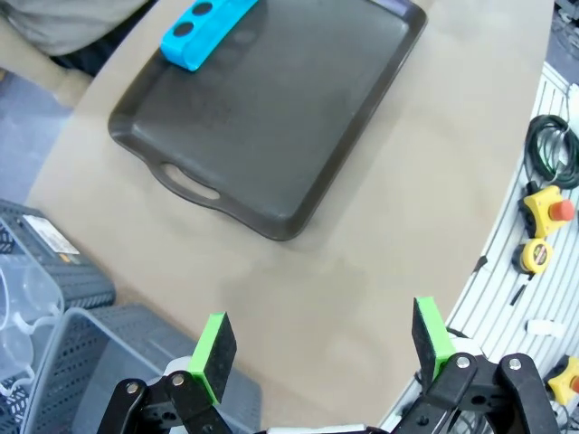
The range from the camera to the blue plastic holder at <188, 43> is 341 millimetres.
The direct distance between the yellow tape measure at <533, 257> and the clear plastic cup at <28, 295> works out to 764 millimetres.
